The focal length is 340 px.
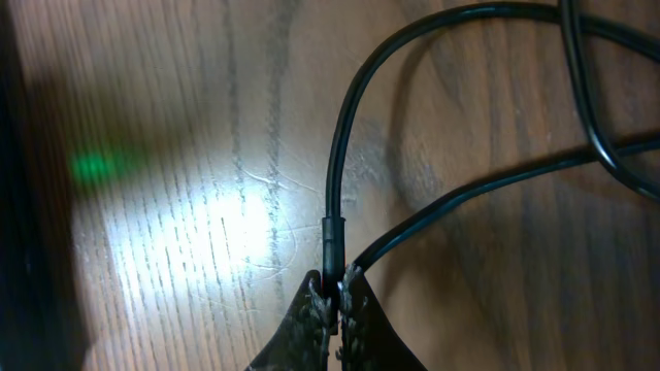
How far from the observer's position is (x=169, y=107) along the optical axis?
144mm

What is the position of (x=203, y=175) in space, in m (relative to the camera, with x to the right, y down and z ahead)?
(-0.053, -0.004, 0.143)

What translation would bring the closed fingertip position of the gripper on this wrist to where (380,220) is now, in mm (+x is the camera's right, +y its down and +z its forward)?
(20, -22, 28)

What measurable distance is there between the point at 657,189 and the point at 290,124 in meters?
0.119

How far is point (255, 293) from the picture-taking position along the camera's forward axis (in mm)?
141

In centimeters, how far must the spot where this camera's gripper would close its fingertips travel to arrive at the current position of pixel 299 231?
4.3

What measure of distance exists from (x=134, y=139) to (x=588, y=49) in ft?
0.577

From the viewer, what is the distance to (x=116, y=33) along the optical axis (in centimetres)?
14.9

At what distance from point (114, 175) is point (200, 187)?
0.156ft

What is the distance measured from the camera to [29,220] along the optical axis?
171 millimetres

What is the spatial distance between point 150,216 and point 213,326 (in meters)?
0.057

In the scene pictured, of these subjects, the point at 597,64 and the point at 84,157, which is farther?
the point at 84,157

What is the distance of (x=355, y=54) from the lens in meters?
0.121

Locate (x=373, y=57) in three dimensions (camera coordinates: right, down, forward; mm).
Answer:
(16, -44, 116)

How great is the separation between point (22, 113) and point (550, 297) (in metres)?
0.248

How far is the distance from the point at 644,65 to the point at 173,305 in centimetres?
19.6

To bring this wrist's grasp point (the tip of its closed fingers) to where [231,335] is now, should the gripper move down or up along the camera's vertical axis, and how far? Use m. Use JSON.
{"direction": "down", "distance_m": 0.031}

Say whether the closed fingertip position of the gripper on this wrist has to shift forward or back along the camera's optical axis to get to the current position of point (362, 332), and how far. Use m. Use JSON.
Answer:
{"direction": "back", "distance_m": 0.033}

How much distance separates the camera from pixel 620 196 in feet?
0.335

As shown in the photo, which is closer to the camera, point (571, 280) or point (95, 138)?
point (571, 280)

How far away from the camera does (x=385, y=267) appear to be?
124mm

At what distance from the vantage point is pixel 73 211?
166 millimetres

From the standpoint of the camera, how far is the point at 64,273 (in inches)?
6.72

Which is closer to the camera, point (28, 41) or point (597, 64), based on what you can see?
point (597, 64)

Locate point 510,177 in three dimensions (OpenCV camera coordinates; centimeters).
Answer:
(6.0, -0.2, 10.9)
